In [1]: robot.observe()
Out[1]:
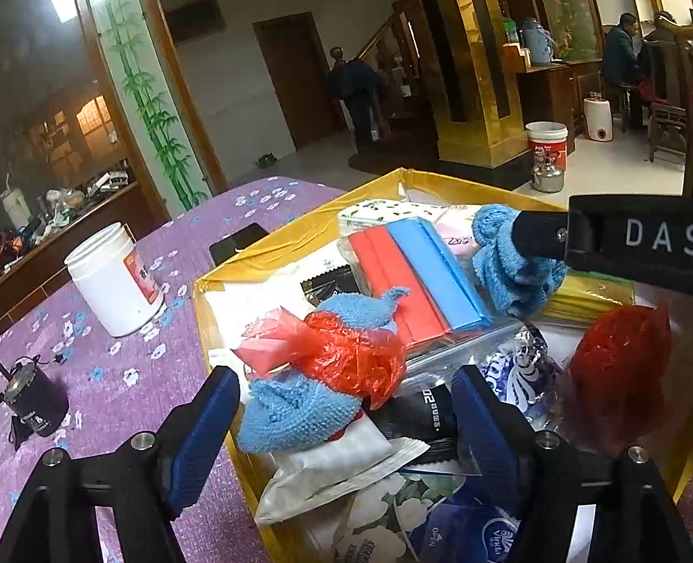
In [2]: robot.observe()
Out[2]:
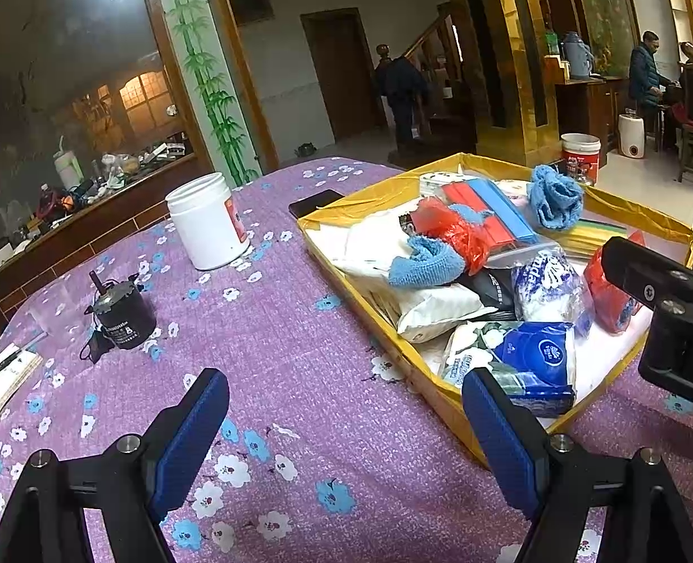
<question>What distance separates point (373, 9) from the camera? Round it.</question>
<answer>3.9 m</answer>
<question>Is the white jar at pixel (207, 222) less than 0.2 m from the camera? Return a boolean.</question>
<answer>false</answer>
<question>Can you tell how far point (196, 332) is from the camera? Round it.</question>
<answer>0.3 m</answer>
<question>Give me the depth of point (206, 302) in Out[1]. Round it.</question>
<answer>0.3 m</answer>
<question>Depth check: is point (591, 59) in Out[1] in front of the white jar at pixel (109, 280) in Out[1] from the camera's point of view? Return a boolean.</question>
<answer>false</answer>
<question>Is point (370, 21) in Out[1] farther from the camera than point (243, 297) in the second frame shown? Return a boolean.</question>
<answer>true</answer>
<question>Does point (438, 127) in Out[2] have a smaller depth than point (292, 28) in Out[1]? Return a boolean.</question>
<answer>true</answer>
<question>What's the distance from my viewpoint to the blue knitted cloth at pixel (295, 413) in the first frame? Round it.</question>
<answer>0.1 m</answer>
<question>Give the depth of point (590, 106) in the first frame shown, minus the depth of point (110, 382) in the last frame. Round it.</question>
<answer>1.9 m</answer>
